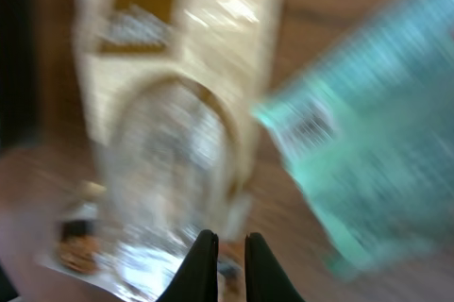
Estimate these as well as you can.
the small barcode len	1.1 inches
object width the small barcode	0.7 inches
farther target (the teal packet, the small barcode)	The small barcode
